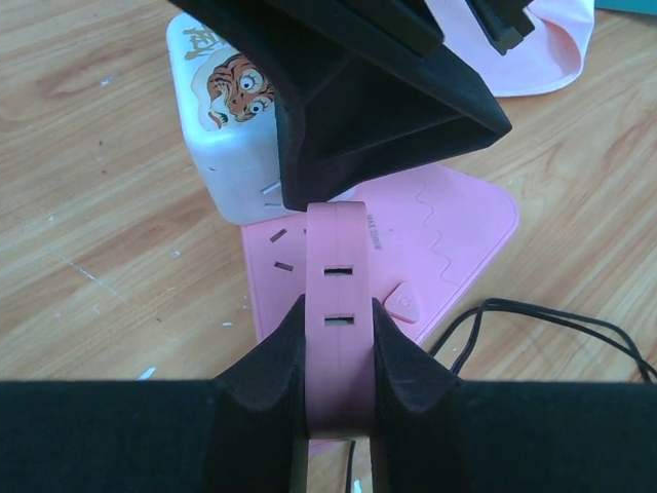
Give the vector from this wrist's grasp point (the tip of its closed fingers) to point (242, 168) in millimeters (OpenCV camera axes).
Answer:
(-32, -44, -8)

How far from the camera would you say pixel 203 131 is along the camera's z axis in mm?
130

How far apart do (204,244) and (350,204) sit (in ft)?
0.36

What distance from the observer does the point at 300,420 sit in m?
0.08

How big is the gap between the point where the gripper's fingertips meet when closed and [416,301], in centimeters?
2.7

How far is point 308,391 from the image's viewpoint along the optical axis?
0.09 m

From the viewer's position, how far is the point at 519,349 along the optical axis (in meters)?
0.21

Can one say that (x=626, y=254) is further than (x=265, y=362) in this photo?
Yes

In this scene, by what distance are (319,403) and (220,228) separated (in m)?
0.13

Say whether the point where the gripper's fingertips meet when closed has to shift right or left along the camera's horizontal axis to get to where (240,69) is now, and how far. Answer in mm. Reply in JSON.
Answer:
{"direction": "left", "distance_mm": 32}

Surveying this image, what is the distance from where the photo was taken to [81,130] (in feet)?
0.72

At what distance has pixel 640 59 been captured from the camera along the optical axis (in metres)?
0.31

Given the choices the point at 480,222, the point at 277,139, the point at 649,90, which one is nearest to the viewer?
the point at 277,139

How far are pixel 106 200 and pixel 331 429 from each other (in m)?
0.16

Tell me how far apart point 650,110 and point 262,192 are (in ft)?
0.96

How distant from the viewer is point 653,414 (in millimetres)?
31

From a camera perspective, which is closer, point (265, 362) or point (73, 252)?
point (265, 362)

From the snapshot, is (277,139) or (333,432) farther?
(277,139)

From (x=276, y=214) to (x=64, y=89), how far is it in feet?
0.46

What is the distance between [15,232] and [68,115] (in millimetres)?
64

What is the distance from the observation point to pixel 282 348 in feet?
0.32

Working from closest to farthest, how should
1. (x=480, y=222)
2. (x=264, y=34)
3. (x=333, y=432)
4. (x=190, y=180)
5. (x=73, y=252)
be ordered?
1. (x=264, y=34)
2. (x=333, y=432)
3. (x=480, y=222)
4. (x=73, y=252)
5. (x=190, y=180)

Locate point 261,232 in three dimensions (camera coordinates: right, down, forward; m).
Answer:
(-0.027, -0.005, 0.178)

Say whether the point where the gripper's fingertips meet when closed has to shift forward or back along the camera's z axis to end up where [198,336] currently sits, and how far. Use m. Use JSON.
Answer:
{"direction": "forward", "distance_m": 0.044}

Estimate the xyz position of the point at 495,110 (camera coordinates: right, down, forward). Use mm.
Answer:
(42, -34, 111)

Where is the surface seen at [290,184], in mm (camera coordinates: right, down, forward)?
(-12, -19, 138)

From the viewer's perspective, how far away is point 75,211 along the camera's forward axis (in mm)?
204
